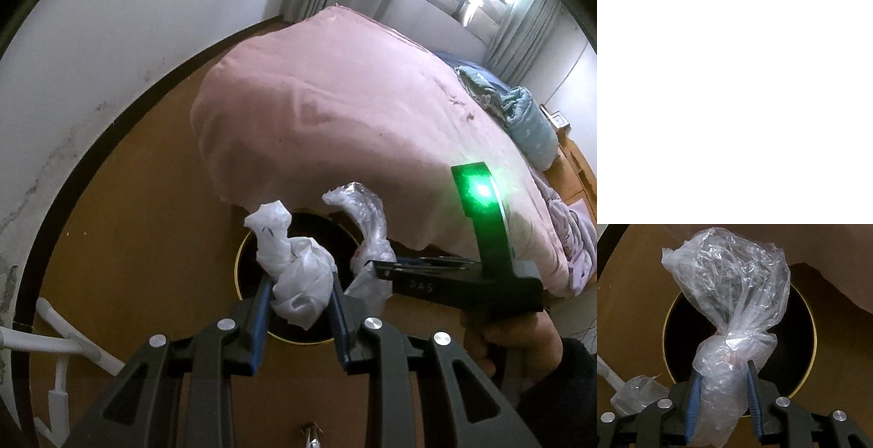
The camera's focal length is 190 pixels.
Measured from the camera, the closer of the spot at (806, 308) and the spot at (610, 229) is the spot at (806, 308).
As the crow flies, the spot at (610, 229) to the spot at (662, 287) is 0.45 m.
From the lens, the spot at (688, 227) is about 0.20 m away.
